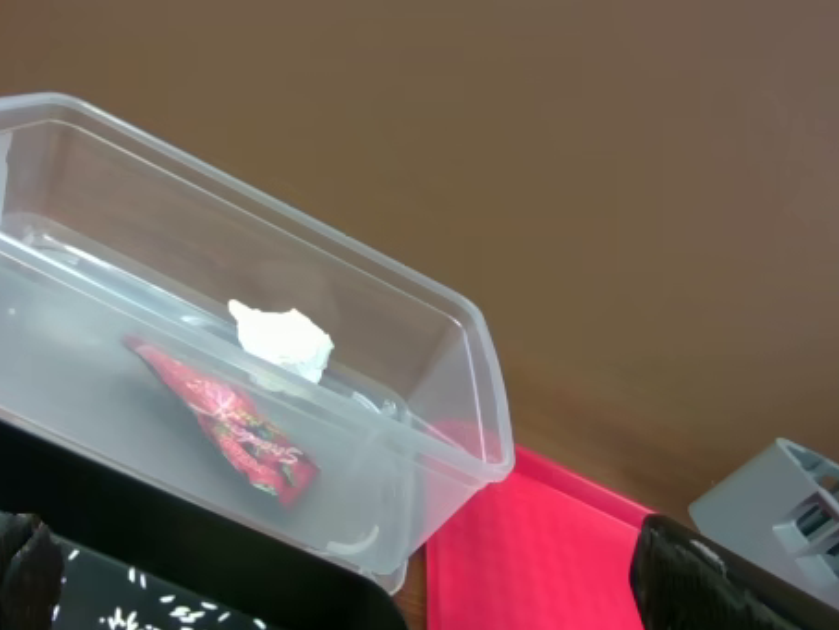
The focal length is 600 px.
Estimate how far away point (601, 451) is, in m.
0.570
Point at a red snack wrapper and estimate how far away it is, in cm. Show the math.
Pixel: (265, 459)
Endpoints: (167, 355), (302, 495)
Size in the image = √((302 - 167)² + (495 - 355)²) = 194 px
Real size ≈ 9.1 cm
Depth = focal length × real size / size in the image = 600 × 9.1 / 194 = 28.1 cm
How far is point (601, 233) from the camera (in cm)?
59.1
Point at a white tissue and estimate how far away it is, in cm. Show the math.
Pixel: (281, 339)
Endpoints: (229, 311), (328, 357)
Size in the image = √((328 - 229)² + (357 - 311)²) = 109 px
Real size ≈ 6.9 cm
Depth = focal length × real size / size in the image = 600 × 6.9 / 109 = 38.0 cm
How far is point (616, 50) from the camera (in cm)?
51.6
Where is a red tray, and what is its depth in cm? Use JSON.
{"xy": [533, 547], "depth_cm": 39.7}
